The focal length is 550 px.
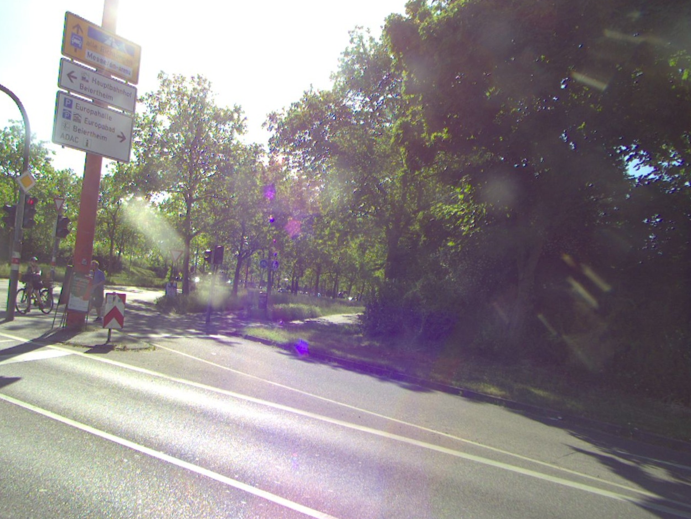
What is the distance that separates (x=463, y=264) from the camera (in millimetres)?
18811

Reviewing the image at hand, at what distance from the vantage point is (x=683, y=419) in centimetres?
1093

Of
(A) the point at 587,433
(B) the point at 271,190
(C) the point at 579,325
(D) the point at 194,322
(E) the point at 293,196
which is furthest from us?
(B) the point at 271,190

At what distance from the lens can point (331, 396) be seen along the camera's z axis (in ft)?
29.9

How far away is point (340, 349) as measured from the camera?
15.7m

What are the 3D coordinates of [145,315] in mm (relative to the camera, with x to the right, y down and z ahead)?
(-8191, 2185, 21542)

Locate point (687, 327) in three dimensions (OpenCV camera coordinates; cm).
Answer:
(748, 150, 1308)

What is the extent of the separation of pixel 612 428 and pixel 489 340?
4.80 m

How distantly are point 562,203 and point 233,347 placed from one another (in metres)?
8.53

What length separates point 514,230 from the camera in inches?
526

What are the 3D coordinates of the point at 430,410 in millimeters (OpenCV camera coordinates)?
(1388, 2416, 9170)

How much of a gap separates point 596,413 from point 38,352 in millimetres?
10111

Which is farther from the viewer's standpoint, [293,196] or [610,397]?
[293,196]

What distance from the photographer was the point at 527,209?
40.3 ft

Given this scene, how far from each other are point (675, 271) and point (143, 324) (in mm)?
15359

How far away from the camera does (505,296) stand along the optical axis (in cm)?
1679

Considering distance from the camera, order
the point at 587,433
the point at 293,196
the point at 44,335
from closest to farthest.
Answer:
the point at 587,433 → the point at 44,335 → the point at 293,196

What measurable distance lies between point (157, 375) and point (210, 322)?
44.1 ft

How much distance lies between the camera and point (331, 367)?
1314cm

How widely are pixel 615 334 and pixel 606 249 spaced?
3.96 meters

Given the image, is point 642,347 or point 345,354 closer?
point 642,347

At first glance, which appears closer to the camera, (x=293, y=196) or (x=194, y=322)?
(x=194, y=322)

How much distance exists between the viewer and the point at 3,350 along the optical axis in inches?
346
